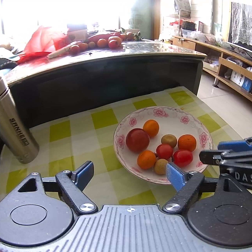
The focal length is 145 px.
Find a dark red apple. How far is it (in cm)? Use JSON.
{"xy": [137, 140], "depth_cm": 24.6}
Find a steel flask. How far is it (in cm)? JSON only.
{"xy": [8, 124], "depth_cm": 18.8}
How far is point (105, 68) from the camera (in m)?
0.310
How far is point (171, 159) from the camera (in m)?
0.242
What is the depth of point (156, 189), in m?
0.220
